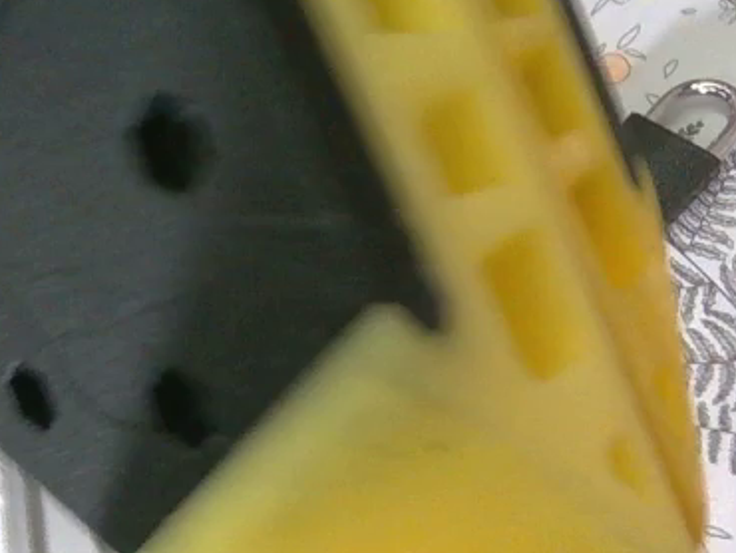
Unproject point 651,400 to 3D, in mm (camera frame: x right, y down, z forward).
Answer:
(23, 10, 64)

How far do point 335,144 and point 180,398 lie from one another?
0.020 m

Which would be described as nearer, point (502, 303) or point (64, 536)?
point (502, 303)

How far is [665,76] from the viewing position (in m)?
0.260

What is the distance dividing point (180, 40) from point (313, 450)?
2.4 centimetres

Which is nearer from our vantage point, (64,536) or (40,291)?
(40,291)

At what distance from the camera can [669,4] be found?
0.271 meters

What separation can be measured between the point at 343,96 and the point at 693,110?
235 millimetres

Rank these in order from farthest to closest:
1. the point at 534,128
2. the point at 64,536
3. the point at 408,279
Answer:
the point at 64,536 > the point at 534,128 > the point at 408,279

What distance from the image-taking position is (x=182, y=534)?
5.3 centimetres

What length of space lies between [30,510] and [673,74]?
0.889 feet

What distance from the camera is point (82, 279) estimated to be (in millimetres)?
50

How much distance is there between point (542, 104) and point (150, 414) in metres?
0.042

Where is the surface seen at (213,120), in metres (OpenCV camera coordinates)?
(-0.008, -0.008, 0.042)

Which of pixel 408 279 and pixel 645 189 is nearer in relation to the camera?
pixel 408 279

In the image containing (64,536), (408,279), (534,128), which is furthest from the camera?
(64,536)

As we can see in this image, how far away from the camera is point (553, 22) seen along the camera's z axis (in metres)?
0.071

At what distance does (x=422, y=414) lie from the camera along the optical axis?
0.043m

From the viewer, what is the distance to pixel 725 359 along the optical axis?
216mm

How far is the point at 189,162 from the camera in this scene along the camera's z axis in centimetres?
4.3

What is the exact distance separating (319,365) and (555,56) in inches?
1.61

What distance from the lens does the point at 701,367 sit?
0.713ft

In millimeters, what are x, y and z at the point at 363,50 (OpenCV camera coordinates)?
(0, -13, 46)
